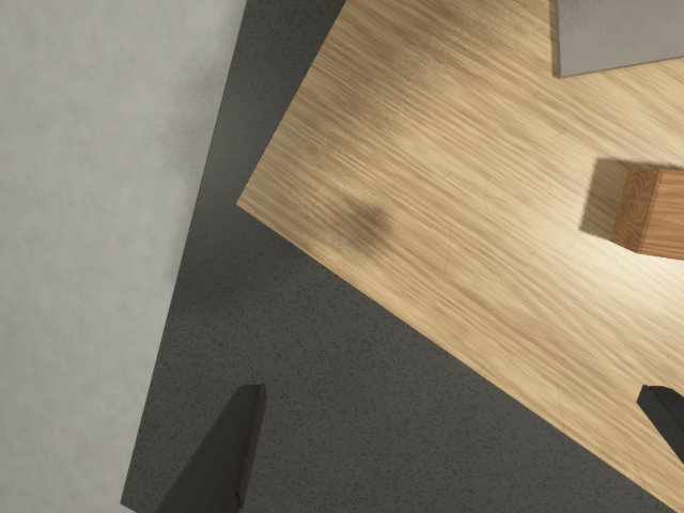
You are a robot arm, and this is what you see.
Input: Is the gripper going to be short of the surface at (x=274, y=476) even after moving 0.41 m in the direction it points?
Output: No.
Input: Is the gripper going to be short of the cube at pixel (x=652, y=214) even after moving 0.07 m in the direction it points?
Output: Yes.
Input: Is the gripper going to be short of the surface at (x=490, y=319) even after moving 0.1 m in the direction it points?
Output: Yes.
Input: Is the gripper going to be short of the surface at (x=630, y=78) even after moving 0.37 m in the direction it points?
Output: No.
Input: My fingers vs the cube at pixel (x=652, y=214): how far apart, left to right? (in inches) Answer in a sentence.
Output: The TCP must translate sideways to align with the cube at pixel (x=652, y=214), by 5.5 in right.
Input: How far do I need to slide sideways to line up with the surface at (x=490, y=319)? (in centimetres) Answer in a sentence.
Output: To line the gripper up with the surface at (x=490, y=319), it needs to move 7.6 cm right.
